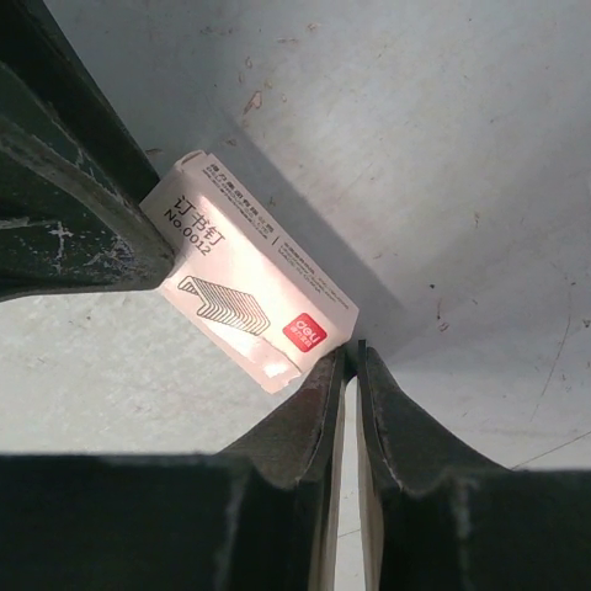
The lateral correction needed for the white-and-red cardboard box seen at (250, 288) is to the left.
